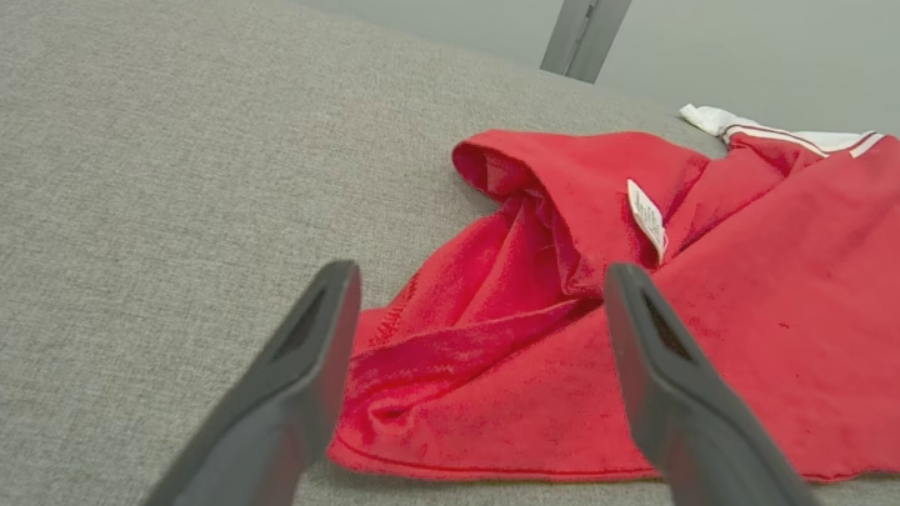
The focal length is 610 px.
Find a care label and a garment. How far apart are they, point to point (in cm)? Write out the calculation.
Care label: at (649, 220), depth: about 25.3 cm
Garment: at (899, 366), depth: about 26.8 cm
Gap in the image plane: about 13.5 cm
Depth gap = 26.8 - 25.3 = 1.5 cm
Straight-line distance = sqrt(gap in the image plane^2 + depth gap^2) = sqrt(13.5^2 + 1.5^2) = 13.6 cm
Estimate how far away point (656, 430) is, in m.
0.08
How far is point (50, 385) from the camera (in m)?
0.17
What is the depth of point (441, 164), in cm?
29.4
